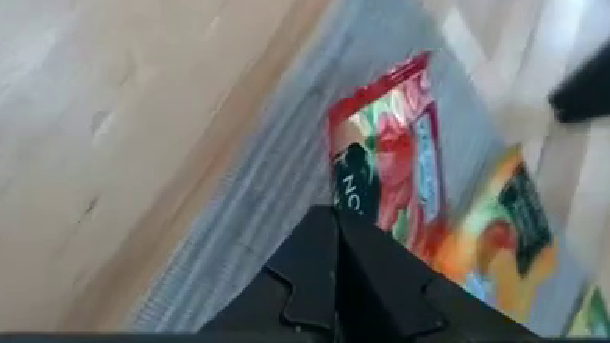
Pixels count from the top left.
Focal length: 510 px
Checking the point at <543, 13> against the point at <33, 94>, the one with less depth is the point at <33, 94>.
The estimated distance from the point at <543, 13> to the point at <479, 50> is 68mm.
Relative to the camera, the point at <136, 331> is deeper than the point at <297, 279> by 34mm.
